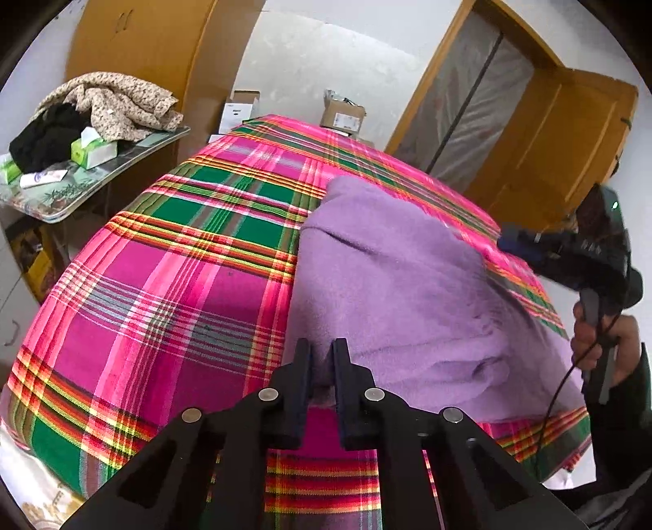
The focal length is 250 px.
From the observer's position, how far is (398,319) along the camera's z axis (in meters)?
0.161

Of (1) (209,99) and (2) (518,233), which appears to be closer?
(2) (518,233)

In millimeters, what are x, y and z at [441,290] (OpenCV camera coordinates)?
(98, 8, 197)

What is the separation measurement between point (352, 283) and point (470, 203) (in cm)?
73.1

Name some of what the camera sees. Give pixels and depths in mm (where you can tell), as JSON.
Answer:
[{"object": "wooden door", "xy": [562, 135]}, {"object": "purple fleece garment", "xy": [391, 285], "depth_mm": 175}, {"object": "side table", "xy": [53, 196]}, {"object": "wooden wardrobe", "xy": [147, 61]}]

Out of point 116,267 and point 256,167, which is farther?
point 256,167

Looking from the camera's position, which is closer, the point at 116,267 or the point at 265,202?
the point at 116,267

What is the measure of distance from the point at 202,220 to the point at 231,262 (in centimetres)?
5.4

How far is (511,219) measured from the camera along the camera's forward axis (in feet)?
3.827

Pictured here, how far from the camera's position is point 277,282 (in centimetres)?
17.4

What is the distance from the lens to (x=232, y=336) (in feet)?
0.439

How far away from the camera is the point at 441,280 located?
0.202 metres

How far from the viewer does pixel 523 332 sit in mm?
226

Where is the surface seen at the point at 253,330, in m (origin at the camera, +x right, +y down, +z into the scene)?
(-0.042, 0.029, 0.141)

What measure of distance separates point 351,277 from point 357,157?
413 mm

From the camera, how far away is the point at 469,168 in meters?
1.591

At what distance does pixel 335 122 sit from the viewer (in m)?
1.087
